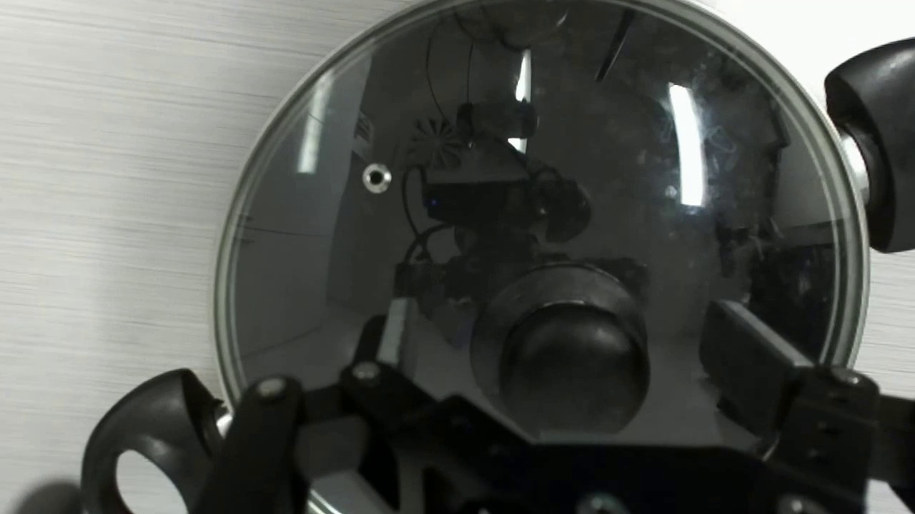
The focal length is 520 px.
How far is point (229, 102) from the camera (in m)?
0.285
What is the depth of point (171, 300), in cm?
31.3
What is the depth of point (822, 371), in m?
0.119
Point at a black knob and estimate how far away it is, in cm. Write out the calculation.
Location: (872, 83)
Edge pixels: (870, 50), (870, 238)
Size in the image = 238 - 50 = 188 px
Real size ~ 6.8 cm
Distance = focal length * real size / size in the image = 520 * 6.8 / 188 = 18.8 cm
